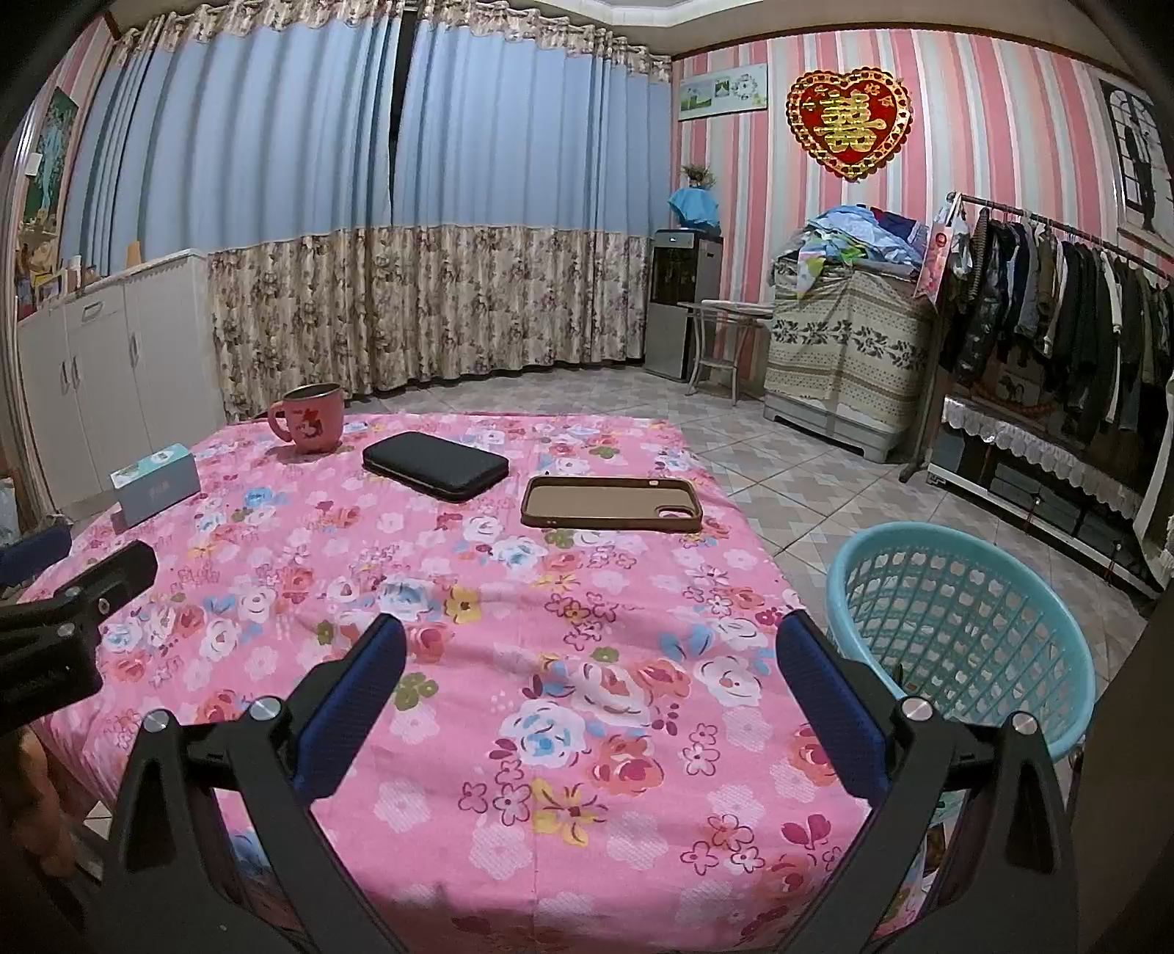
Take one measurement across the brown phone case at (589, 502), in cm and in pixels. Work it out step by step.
Real size ~ 15.5 cm
Opposite edges: (523, 501), (701, 506)
Size in the image = sqrt((701 - 523)**2 + (506 - 501)**2) = 178 px
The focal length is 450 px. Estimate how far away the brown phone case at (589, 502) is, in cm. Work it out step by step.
Distance = focal length * real size / size in the image = 450 * 15.5 / 178 = 39.2 cm
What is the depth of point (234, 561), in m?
0.27
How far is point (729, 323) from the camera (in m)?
2.52
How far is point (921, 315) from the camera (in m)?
1.48
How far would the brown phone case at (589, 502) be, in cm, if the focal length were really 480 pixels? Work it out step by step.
Distance = focal length * real size / size in the image = 480 * 15.5 / 178 = 41.8 cm
